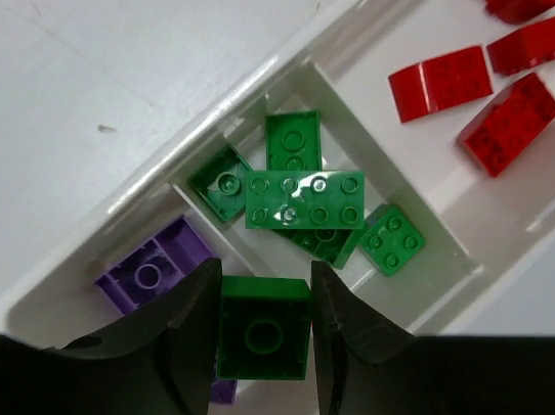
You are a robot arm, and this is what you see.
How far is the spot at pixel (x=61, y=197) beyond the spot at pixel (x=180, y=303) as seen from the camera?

14.3 cm

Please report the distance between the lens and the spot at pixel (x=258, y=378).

13.6 cm

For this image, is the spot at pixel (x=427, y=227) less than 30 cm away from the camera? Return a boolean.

True

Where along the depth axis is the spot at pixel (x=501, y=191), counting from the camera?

24.8 cm

